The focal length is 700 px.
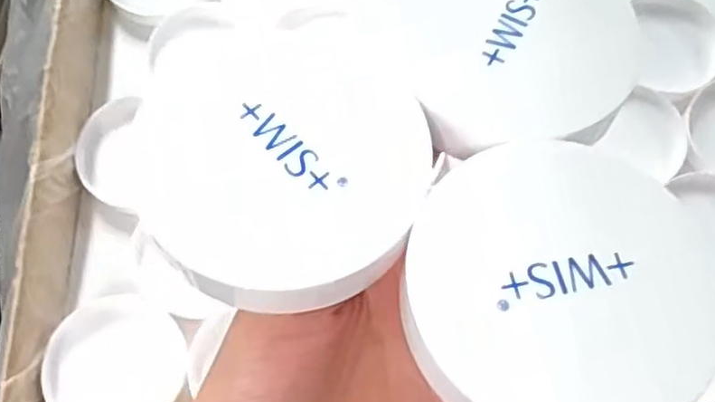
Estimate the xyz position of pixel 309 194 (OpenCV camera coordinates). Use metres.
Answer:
(-0.012, -0.002, 0.178)

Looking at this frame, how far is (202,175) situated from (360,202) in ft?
0.13

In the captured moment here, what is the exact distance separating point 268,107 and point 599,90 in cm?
9.4

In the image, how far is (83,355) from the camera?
42.4 centimetres

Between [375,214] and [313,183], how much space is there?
0.02 m

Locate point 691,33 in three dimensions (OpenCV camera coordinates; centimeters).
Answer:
(23.4, -11.7, 48.1)

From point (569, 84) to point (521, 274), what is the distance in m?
0.06

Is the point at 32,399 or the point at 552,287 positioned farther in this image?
the point at 32,399

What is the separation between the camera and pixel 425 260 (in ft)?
0.56

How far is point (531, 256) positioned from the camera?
172 mm

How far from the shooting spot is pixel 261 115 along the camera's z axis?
187 millimetres

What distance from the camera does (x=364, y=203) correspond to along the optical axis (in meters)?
0.18

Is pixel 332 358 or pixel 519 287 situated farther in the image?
pixel 332 358

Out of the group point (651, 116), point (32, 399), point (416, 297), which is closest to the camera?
point (416, 297)

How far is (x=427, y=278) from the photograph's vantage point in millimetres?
168

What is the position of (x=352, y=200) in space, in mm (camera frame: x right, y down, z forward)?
(-1, 0, 177)

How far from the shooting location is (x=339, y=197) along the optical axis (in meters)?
0.18

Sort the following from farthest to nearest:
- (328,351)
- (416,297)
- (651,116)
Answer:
1. (651,116)
2. (328,351)
3. (416,297)

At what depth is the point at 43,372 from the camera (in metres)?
0.41

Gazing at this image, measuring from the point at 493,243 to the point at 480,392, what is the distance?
0.04 metres

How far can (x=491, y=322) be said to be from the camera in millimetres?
164

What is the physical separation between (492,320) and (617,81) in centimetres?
8.4

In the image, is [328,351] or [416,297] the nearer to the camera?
[416,297]
